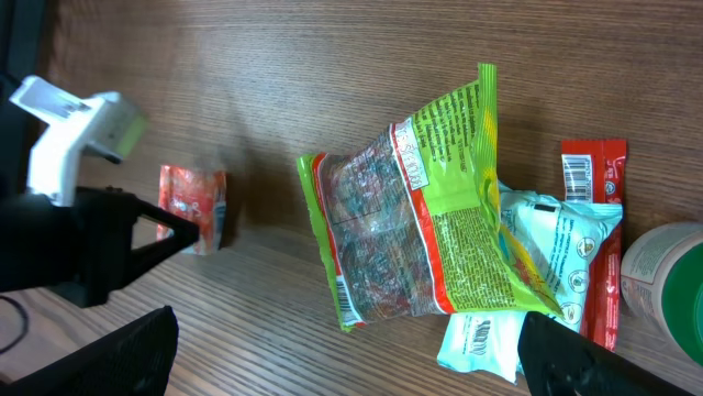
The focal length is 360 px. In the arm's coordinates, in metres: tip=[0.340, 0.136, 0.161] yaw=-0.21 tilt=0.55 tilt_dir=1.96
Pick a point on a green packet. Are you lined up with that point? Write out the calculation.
Green packet: at (423, 257)
Where the gripper would land: (419, 258)
Offset right in the image ~ 0.003 m
Offset up in the image ~ 0.001 m
Image right, in the arm's axes = (cos(yaw), sin(yaw)) = (cos(-0.21), sin(-0.21)) = (0.978, -0.208)
Image up, in the arm's axes = (-sin(yaw), cos(yaw)) = (0.208, 0.978)
Move = offset right * image right + offset up * image up = 0.003 * (0.978, -0.208) + 0.001 * (0.208, 0.978) = (0.003, 0.000) m
Goal = tip + move = (0.340, 0.136) + (0.003, 0.000) = (0.343, 0.136) m
Distance to move = sqrt(0.003**2 + 0.000**2) = 0.003 m
Lined up (within 0.02 m)? 0.003 < 0.02, so yes
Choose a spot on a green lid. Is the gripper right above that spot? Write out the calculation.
Green lid: at (682, 293)
Where the gripper would land: (419, 258)
Offset right in the image ~ 0.116 m
Offset up in the image ~ -0.003 m
Image right, in the arm's axes = (cos(yaw), sin(yaw)) = (cos(-0.21), sin(-0.21)) = (0.978, -0.208)
Image up, in the arm's axes = (-sin(yaw), cos(yaw)) = (0.208, 0.978)
Move = offset right * image right + offset up * image up = 0.116 * (0.978, -0.208) + (-0.003) * (0.208, 0.978) = (0.113, -0.027) m
Goal = tip + move = (0.340, 0.136) + (0.113, -0.027) = (0.453, 0.109) m
Distance to move = sqrt(0.113**2 + (-0.027)**2) = 0.116 m
Lined up (within 0.02 m)? 0.116 >= 0.02, so no
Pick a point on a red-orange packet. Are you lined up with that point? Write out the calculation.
Red-orange packet: at (591, 157)
Where the gripper would land: (419, 258)
Offset right in the image ~ 0.101 m
Offset up in the image ~ 0.063 m
Image right, in the arm's axes = (cos(yaw), sin(yaw)) = (cos(-0.21), sin(-0.21)) = (0.978, -0.208)
Image up, in the arm's axes = (-sin(yaw), cos(yaw)) = (0.208, 0.978)
Move = offset right * image right + offset up * image up = 0.101 * (0.978, -0.208) + 0.063 * (0.208, 0.978) = (0.112, 0.041) m
Goal = tip + move = (0.340, 0.136) + (0.112, 0.041) = (0.452, 0.177) m
Distance to move = sqrt(0.112**2 + 0.041**2) = 0.119 m
Lined up (within 0.02 m)? 0.119 >= 0.02, so no
